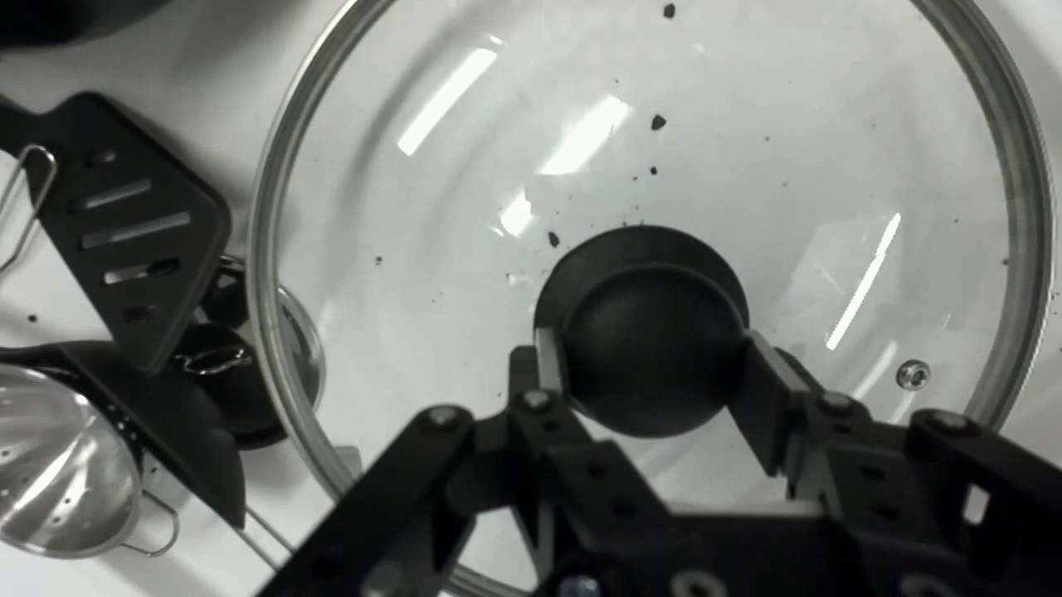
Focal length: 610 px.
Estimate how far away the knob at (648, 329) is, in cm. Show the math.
Physical span ≈ 6.2 cm
Edge pixels: (603, 233), (695, 427)
Apparent span = sqrt((695 - 603)^2 + (427 - 233)^2) = 215 px
Depth = focal length * physical span / apparent span = 610 * 6.2 / 215 = 17.6 cm
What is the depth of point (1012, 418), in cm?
26.5
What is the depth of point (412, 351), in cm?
27.8
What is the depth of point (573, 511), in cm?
9.1
